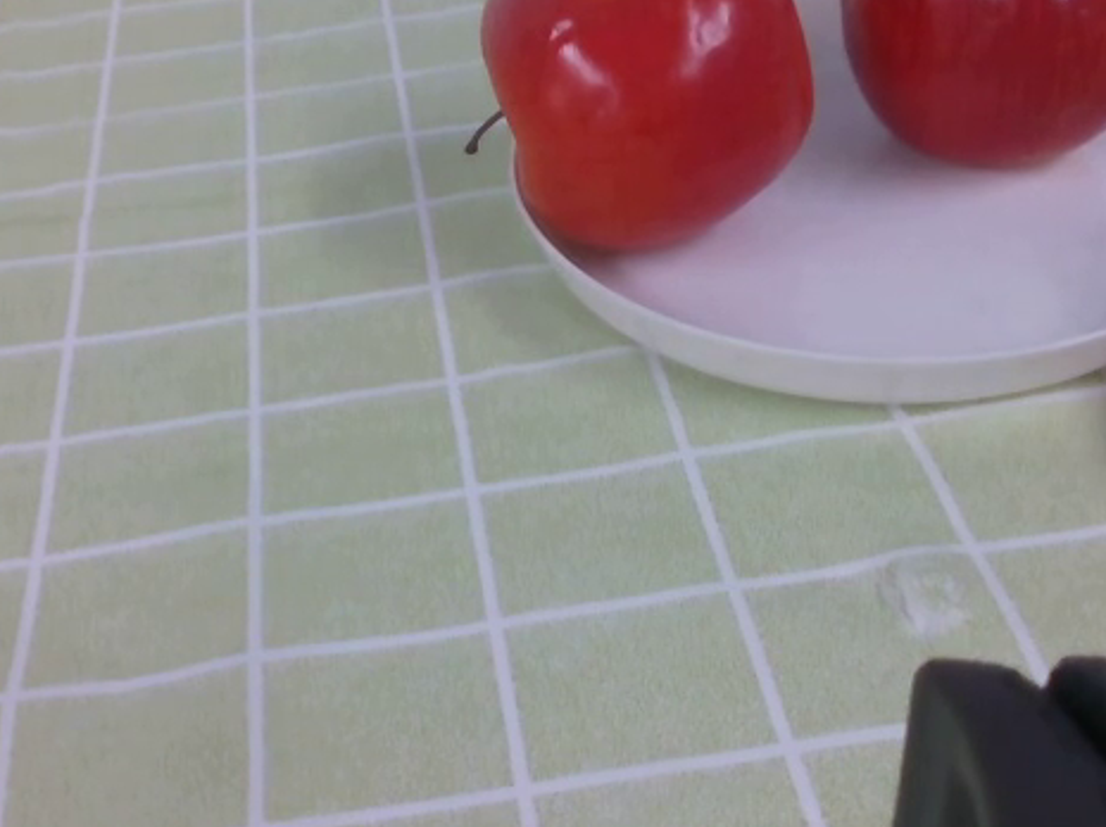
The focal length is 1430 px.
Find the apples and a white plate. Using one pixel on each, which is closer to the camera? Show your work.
Apples: at (650, 72), depth: about 31.5 cm
White plate: at (907, 281), depth: about 34.8 cm
Comparison: 31.5 < 34.8
Answer: apples
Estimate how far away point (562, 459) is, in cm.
31.8
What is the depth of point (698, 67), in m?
0.315
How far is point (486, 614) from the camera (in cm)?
28.8
